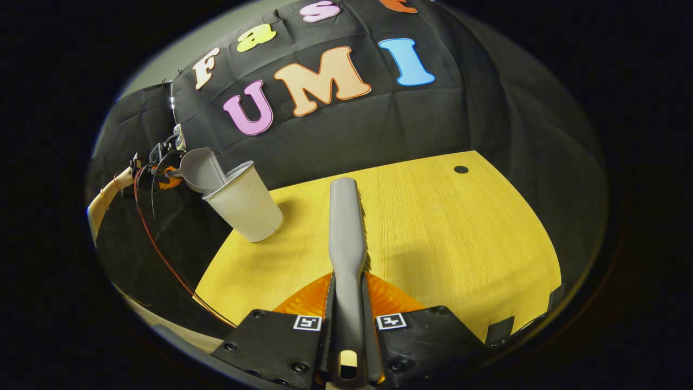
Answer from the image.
Would you say point x=425, y=236 is behind point x=289, y=126, depth-wise, from the camera's view? Reply YES or NO.

NO

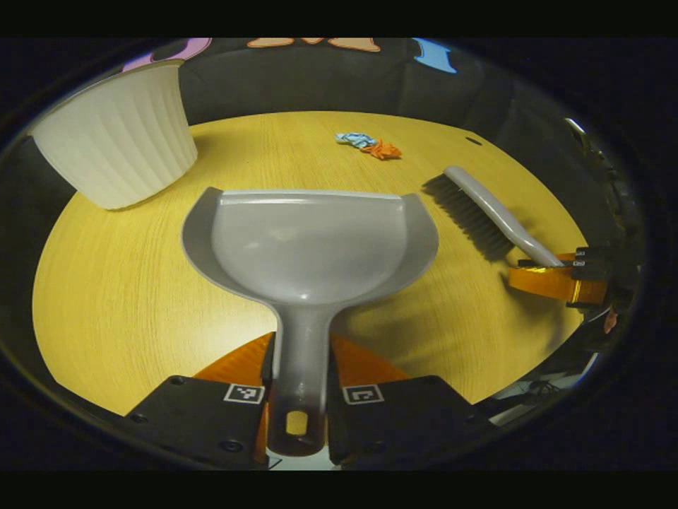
Would you say the trash seen at x=365, y=141 is behind point x=390, y=343, depth-wise, from the camera's view? Reply YES or NO.

YES

